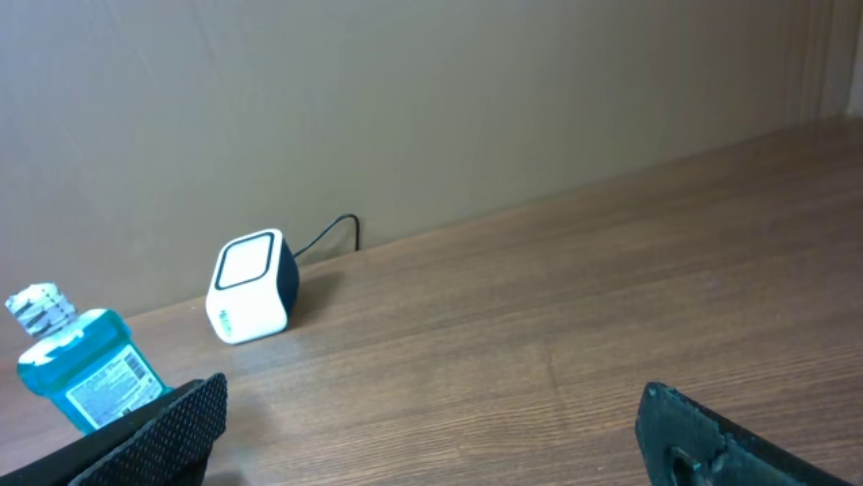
left or right to line up w/ the bottle?
That's left.
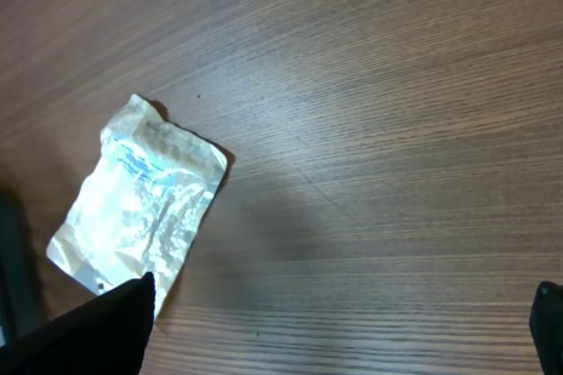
left or right to line up w/ the white pouch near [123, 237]?
That's left.
